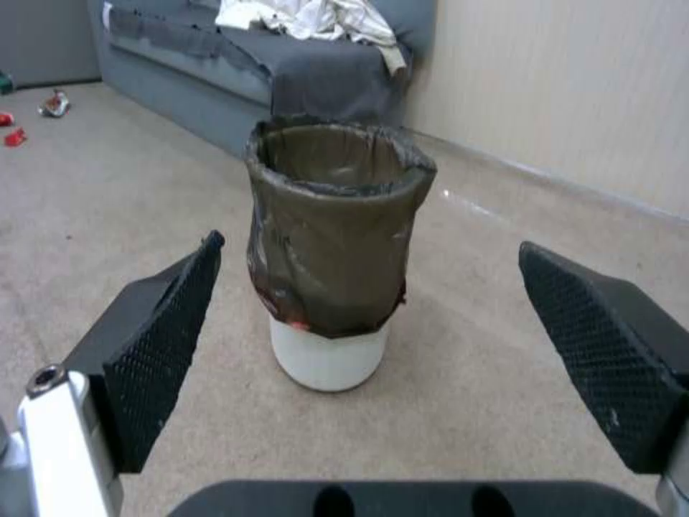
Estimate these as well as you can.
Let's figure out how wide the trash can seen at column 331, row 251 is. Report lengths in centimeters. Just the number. 22.2
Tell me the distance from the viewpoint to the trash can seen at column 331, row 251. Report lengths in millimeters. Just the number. 423
